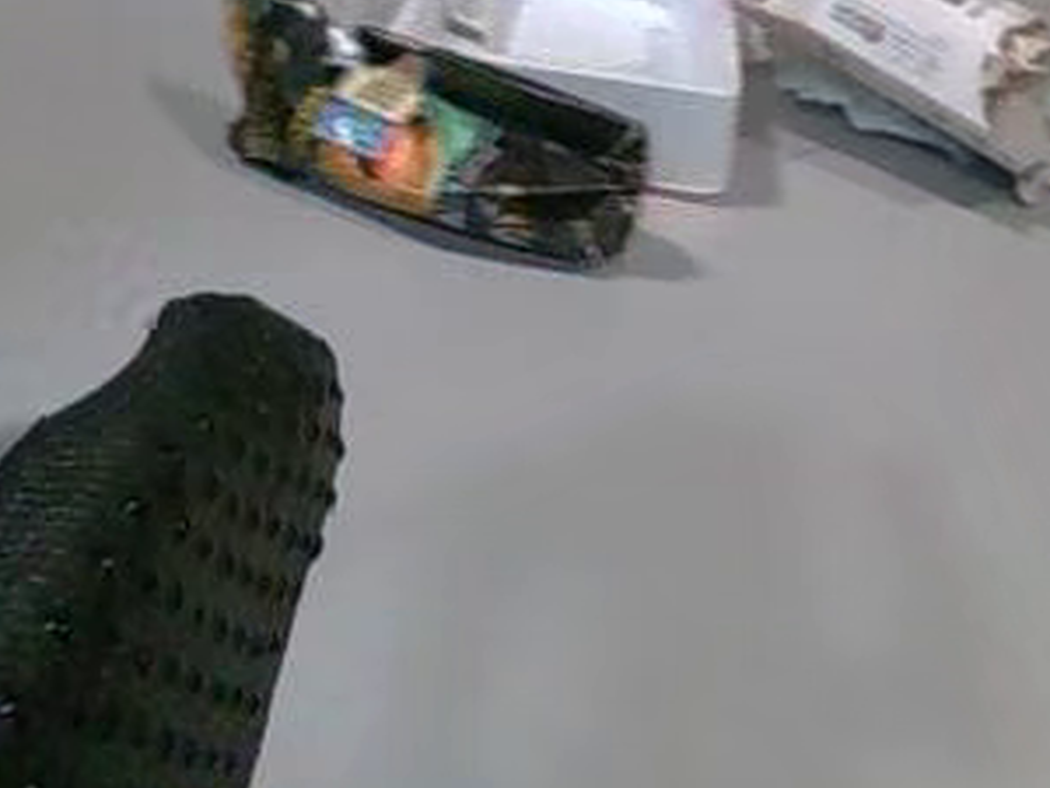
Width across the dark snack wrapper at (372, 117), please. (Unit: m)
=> About 0.045 meters.
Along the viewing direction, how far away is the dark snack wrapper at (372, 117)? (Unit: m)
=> About 0.356 meters.
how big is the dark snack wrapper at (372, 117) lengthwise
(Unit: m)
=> About 0.112 meters.
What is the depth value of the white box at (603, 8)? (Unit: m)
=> About 0.511 meters.
